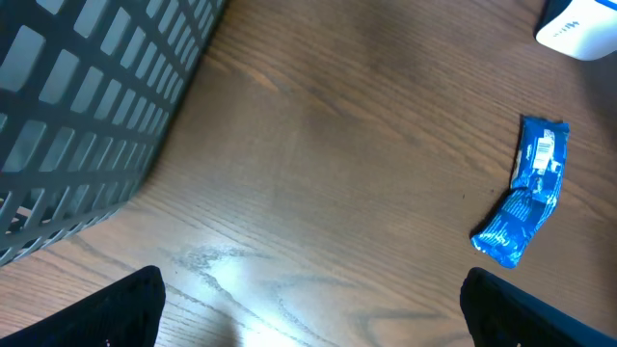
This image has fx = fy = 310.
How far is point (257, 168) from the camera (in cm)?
36.3
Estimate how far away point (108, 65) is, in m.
0.178
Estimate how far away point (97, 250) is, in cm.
34.7
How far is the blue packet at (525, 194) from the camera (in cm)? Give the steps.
Physical size ~ 18.3 cm
Edges: (497, 260), (556, 124)
Size in the image = sqrt((556 - 497)**2 + (260 - 124)**2) = 148 px
Depth = focal length * physical size / size in the image = 310 * 18.3 / 148 = 38.3 cm
